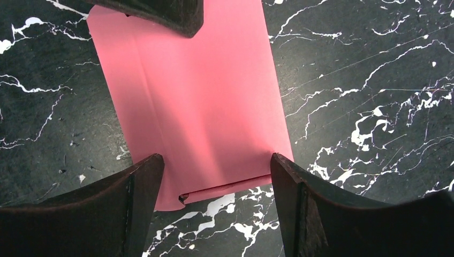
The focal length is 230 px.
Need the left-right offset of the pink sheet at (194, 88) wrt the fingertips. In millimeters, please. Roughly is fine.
left 12 millimetres
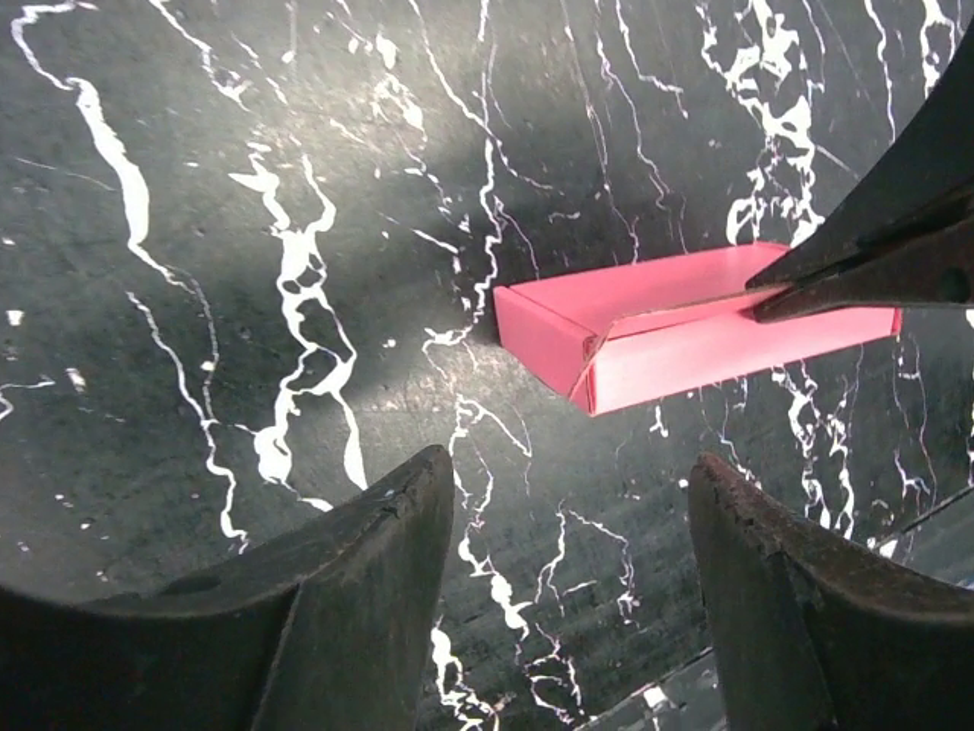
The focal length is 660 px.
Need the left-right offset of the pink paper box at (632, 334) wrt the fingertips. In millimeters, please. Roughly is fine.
right 18 millimetres
